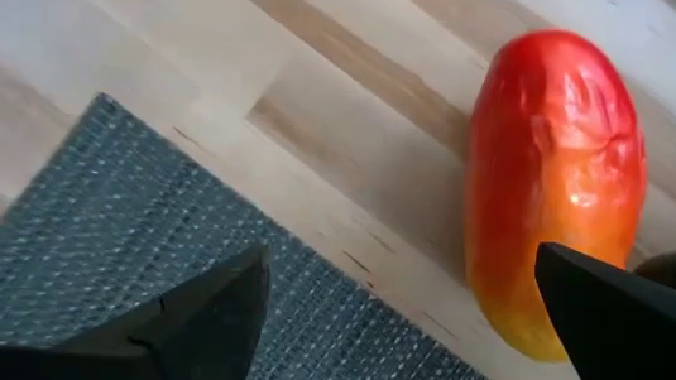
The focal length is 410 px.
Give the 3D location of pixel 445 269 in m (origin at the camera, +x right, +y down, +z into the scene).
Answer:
(0.047, 0.035, 0.176)

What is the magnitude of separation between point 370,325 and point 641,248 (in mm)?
126

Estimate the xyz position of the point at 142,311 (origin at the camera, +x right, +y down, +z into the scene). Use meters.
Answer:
(-0.032, 0.020, 0.071)

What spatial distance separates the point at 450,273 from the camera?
176 millimetres

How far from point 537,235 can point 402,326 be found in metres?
0.077

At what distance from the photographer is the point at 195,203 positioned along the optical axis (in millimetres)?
183

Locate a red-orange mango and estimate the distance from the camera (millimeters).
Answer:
[559, 178], 120 millimeters

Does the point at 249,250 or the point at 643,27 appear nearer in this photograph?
the point at 249,250

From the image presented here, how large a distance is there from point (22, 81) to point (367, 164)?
0.156m

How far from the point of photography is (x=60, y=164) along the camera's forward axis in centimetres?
18.7

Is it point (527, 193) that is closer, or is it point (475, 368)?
point (527, 193)

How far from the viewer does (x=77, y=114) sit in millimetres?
188

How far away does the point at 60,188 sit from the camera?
187 millimetres

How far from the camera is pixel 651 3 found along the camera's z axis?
6.92 inches

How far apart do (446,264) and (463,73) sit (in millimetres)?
85

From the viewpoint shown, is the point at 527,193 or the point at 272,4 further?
the point at 272,4

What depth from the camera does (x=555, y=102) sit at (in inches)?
4.78

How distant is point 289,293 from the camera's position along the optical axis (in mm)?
179
